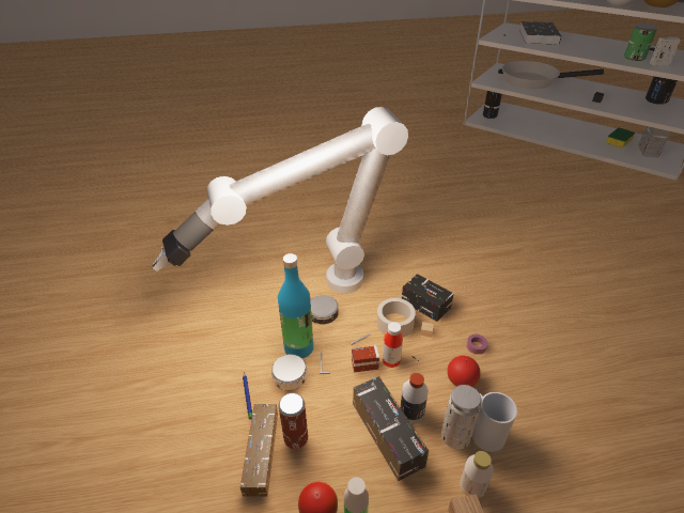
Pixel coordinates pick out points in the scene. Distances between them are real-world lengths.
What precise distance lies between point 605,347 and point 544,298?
20.3cm

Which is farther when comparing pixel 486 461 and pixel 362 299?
pixel 362 299

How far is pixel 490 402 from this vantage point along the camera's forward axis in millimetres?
1029

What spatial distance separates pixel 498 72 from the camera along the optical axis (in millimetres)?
2191

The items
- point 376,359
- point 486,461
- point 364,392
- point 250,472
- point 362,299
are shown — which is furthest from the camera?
point 362,299

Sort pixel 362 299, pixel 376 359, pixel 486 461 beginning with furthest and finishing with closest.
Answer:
pixel 362 299 > pixel 376 359 > pixel 486 461

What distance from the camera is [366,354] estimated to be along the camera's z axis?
1.17 m

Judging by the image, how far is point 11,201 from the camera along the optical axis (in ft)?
5.83

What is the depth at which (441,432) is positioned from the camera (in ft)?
3.43

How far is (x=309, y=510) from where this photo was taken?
882 mm

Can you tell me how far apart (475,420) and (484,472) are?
9.9 centimetres

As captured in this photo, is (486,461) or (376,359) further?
(376,359)

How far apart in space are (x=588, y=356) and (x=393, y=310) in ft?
1.64

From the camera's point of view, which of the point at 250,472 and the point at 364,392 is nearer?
the point at 250,472

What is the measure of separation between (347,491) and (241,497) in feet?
0.81

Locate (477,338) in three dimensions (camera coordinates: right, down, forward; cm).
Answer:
(34.8, 21.0, 124.8)

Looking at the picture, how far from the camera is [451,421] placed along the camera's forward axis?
0.98m

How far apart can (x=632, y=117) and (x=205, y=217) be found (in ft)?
5.35

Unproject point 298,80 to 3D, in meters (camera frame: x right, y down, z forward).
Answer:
(-0.238, -0.968, 2.671)

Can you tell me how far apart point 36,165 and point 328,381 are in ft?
5.27

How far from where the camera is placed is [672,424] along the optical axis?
1.07 metres

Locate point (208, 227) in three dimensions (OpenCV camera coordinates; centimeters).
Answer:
(-32.0, -7.1, 116.8)

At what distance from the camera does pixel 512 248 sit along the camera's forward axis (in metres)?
1.55
